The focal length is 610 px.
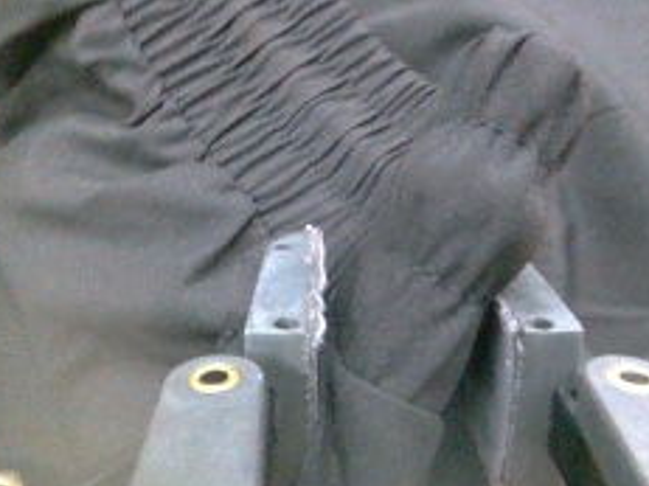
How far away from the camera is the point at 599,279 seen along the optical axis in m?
0.158

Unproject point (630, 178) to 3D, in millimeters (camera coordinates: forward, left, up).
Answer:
(162, -82, 17)

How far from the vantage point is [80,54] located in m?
0.174

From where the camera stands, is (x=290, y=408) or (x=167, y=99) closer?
(x=290, y=408)

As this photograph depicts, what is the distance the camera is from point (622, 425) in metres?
0.062

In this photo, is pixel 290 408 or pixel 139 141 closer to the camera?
pixel 290 408

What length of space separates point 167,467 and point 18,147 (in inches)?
5.69

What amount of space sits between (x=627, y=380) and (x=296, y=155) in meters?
0.109

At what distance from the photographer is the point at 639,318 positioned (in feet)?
0.496

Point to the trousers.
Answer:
(414, 203)

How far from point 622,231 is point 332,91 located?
0.087 meters

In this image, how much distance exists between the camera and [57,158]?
0.551 feet

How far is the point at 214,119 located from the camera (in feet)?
0.556

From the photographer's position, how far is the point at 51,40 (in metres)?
0.177

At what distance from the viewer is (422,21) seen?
0.189m

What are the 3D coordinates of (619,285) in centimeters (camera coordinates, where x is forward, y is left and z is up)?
(15.7, -7.6, -1.1)

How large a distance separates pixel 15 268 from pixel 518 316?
131 millimetres

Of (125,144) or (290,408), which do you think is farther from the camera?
(125,144)
